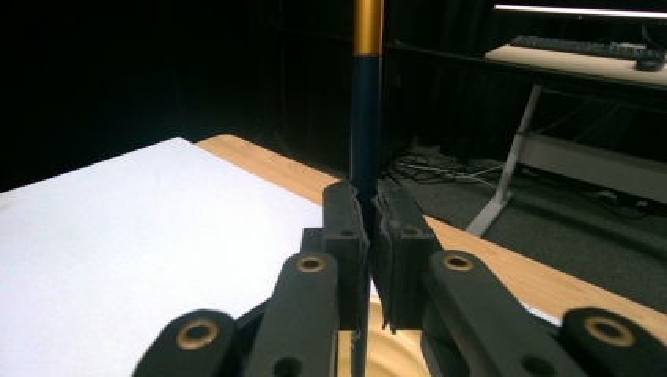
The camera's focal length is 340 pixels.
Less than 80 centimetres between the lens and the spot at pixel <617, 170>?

No.

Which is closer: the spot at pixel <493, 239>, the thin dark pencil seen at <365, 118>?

thin dark pencil seen at <365, 118>

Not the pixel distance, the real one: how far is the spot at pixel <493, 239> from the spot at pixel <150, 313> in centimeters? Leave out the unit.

146.4

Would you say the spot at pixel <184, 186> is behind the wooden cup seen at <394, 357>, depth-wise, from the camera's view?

Yes.

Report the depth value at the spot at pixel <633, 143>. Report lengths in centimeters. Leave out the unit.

142.6

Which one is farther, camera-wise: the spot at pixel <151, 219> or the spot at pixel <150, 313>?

spot at pixel <151, 219>

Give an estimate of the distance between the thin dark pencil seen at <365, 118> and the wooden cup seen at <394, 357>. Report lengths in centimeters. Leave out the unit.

18.9

